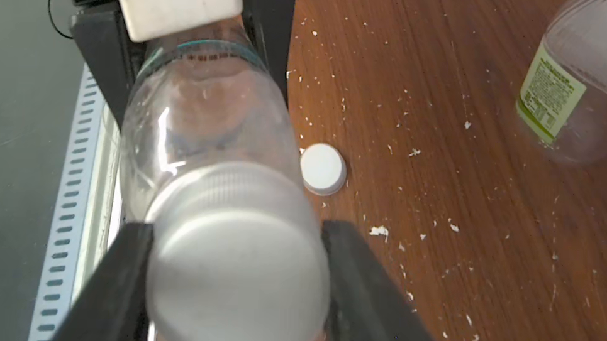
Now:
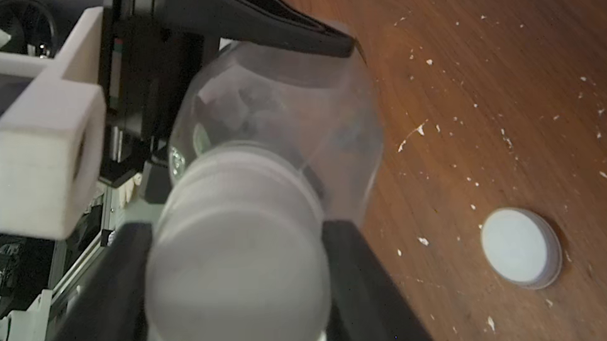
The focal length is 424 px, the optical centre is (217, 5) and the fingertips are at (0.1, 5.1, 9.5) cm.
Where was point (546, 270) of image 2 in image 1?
[333, 186]
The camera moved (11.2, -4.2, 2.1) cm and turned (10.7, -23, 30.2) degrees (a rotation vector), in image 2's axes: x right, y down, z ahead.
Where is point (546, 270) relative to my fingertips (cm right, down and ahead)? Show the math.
In image 1: (333, 186)
Lens distortion: small, but non-square pixels can throw off triangulation
Depth by eye ≈ 23.6 cm
Right of the camera ≈ 18.3 cm
Down from the camera ≈ 13.9 cm
Offset = (right, down, depth) - fingertips = (18.3, 13.9, 23.6) - (0.1, 5.1, 9.5) = (18.2, 8.8, 14.1) cm
Between the fingers? no
